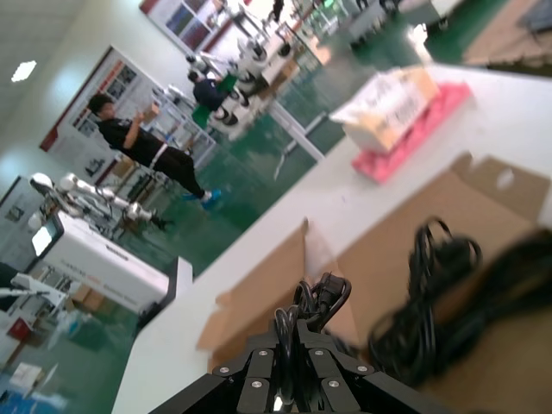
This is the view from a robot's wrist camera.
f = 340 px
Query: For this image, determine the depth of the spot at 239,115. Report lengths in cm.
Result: 202.1 centimeters
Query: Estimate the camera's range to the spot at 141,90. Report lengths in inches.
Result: 264.9 inches
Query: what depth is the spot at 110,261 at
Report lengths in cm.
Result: 227.0 centimeters
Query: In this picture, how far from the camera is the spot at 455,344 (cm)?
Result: 32.0 centimeters
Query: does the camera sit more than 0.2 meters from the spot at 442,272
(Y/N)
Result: Y
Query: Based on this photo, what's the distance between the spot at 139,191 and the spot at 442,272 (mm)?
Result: 7266 millimeters
